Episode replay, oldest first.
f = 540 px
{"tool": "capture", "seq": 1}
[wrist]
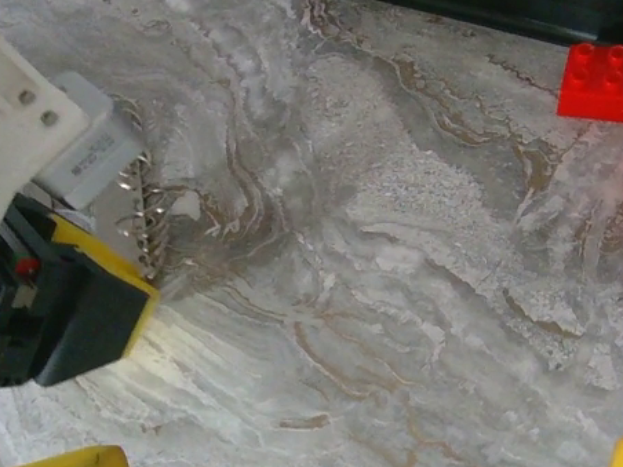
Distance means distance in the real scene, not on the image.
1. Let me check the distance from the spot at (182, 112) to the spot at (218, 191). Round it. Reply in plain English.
roughly 3 in
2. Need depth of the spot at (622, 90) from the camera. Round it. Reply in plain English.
10 in from the camera.
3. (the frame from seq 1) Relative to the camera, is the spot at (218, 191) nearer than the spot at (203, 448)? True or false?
False.
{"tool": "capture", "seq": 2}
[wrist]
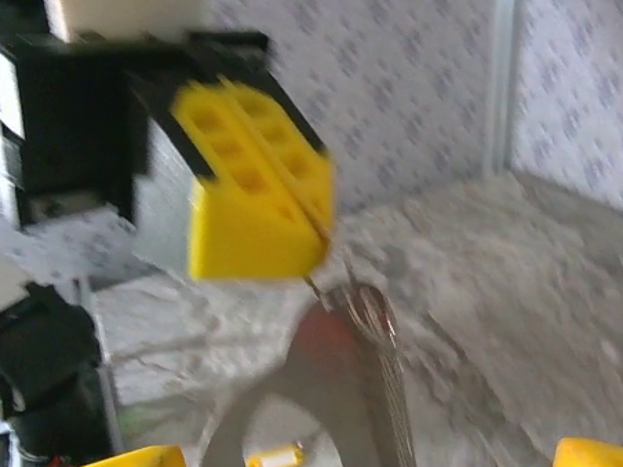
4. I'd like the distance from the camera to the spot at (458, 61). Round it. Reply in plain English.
35 in.
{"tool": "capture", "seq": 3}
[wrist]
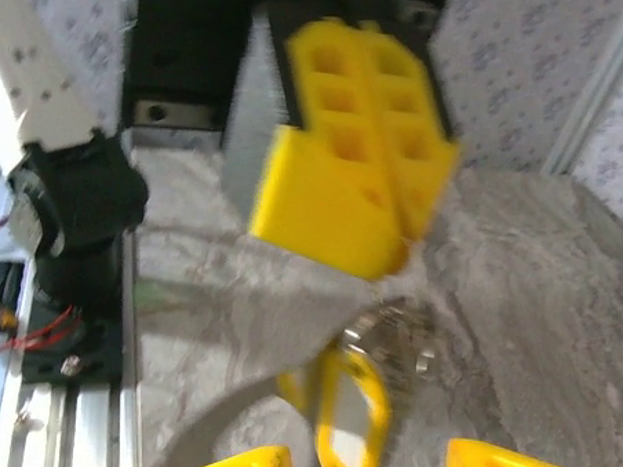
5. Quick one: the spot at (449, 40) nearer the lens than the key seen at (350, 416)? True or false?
False.
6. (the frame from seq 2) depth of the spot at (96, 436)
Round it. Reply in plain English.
Estimated at 19 in.
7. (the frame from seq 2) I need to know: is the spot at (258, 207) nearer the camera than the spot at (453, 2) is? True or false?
True.
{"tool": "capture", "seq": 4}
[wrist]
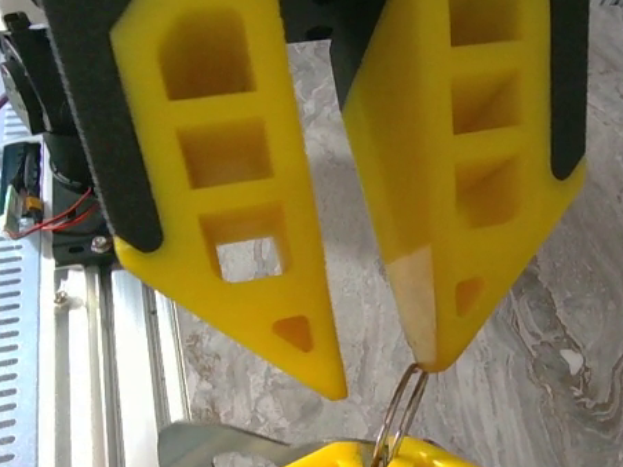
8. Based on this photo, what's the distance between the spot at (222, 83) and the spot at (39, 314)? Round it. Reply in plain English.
They're about 15 in apart.
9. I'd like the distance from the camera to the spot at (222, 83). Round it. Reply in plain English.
Depth: 3 in.
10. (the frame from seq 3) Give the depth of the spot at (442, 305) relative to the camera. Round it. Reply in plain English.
Roughly 23 in from the viewpoint.
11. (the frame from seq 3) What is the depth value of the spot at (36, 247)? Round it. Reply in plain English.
Roughly 16 in.
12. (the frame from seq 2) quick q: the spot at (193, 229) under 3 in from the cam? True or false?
False.
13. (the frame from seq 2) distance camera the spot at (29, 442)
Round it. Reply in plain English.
It's 18 in away.
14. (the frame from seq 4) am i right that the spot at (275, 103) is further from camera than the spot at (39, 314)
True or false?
False.
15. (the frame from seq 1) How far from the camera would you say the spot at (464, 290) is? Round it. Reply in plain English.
Roughly 10 in.
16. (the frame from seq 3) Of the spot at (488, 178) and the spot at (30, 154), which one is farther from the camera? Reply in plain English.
The spot at (488, 178) is farther.
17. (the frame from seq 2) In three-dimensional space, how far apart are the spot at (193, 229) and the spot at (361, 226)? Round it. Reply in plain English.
roughly 26 in
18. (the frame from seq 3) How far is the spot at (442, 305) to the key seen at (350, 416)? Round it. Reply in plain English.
I'd say 19 in.
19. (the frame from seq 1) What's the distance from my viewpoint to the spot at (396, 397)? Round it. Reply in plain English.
The spot at (396, 397) sits about 10 in away.
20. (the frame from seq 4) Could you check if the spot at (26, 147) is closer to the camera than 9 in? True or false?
False.
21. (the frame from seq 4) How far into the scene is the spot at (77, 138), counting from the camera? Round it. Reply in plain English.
I'd say 16 in.
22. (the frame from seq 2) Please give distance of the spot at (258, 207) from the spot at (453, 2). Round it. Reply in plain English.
About 32 in, straight-line.
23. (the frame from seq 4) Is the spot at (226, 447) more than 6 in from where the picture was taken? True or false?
True.
